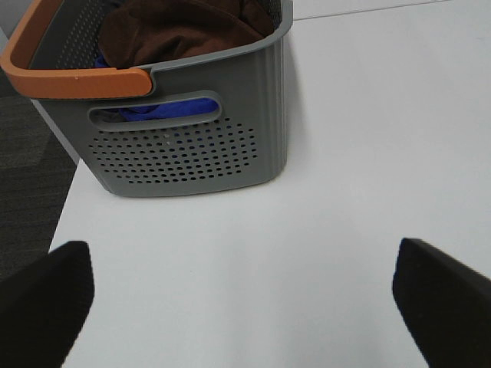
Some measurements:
Which way in the onboard image, up or down, gets the tool pointing at the dark brown towel located at (180, 27)?

up

how much do we shift the wrist sideways to center the fingers on the grey perforated basket located at (192, 153)
Answer in inches. Leave out the unit. Positive means right.

-2

Sideways, where's the dark brown towel located at (180, 27) compared to the fingertips in inches? Leave out the unit. Count right as positive.

-3

Quick sanity check: is the blue cloth located at (165, 112) closer than 4.3 inches to the end effector tips? (yes/no)

No

